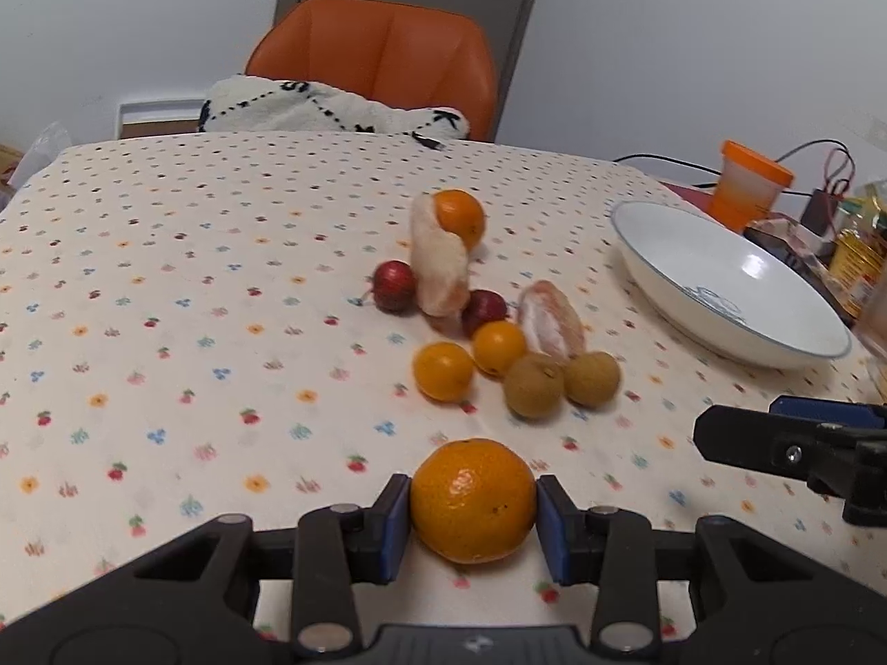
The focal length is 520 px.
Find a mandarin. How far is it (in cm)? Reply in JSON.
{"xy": [473, 500], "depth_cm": 13.6}
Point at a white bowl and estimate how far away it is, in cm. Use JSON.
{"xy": [743, 292], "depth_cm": 39.4}
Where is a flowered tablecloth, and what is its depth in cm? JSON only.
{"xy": [137, 333], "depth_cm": 20.0}
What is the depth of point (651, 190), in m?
0.61
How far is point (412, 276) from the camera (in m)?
0.25
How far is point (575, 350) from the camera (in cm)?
24.5
